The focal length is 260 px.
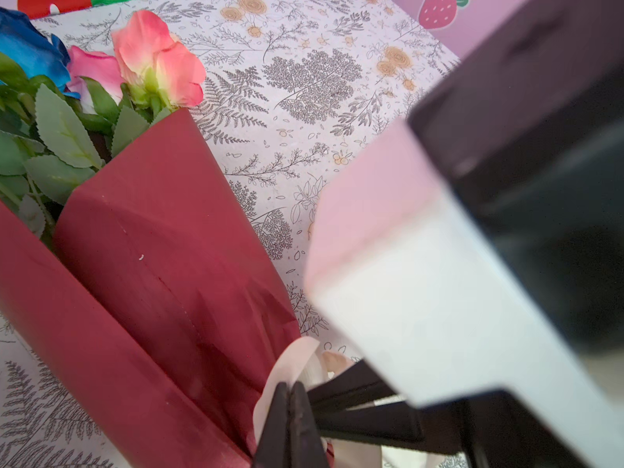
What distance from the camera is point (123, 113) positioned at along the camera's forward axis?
0.664 feet

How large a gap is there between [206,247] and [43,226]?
10.8 centimetres

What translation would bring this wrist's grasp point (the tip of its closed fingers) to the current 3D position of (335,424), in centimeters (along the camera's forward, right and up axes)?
(2.5, 1.9, -2.6)

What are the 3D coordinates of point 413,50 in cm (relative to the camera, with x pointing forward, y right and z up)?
(43.9, 15.8, 27.0)

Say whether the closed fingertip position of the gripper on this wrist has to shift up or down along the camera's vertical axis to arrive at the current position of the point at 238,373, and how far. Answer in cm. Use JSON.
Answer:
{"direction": "down", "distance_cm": 1.9}

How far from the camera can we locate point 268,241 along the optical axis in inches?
9.02

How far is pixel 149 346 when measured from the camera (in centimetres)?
13.8

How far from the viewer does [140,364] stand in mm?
118

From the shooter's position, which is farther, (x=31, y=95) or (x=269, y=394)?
(x=31, y=95)

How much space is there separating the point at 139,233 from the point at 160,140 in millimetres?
79

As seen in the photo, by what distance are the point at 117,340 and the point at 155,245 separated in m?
0.050

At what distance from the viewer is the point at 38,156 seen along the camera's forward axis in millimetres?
151

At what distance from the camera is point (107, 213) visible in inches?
5.64

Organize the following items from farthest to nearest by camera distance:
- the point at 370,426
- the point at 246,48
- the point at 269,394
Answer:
the point at 246,48 > the point at 370,426 > the point at 269,394

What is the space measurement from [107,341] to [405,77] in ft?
1.475

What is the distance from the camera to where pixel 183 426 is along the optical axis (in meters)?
0.118

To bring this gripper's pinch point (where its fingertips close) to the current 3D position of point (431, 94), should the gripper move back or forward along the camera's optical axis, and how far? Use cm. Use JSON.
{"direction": "back", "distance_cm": 4.2}

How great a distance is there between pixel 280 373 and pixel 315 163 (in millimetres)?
222

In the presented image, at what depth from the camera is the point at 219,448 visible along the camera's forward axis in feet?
0.398

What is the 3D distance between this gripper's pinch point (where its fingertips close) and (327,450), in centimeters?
5.5

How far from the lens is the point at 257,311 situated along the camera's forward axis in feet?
0.493

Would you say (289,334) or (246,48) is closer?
(289,334)

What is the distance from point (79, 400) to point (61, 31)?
1.121 feet

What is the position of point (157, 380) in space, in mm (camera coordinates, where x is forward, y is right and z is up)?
(119, -75, -67)

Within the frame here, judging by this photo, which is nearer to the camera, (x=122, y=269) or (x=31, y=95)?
(x=122, y=269)

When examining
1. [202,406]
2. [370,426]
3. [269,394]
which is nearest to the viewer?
[269,394]

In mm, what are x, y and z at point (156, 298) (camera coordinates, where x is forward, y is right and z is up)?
(143, -90, -35)
